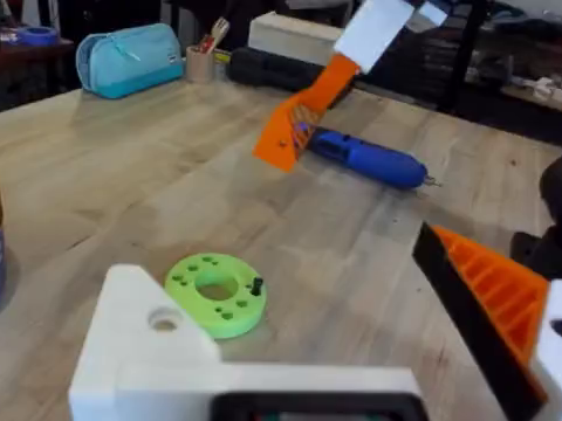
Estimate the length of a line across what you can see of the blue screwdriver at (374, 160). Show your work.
Real size ≈ 4.3 cm
Opposite edges: (368, 177), (380, 146)
Apparent size = √((380 - 368)² + (177 - 146)²) = 33 px
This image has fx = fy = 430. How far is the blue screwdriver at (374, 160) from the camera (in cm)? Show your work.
Depth = focal length × real size / apparent size = 430 × 4.3 / 33 = 56.0 cm
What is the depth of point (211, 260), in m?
0.389
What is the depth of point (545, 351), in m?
0.086
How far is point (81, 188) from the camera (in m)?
0.491
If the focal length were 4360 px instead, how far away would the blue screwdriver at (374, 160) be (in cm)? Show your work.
Depth = focal length × real size / apparent size = 4360 × 4.3 / 33 = 568.1 cm
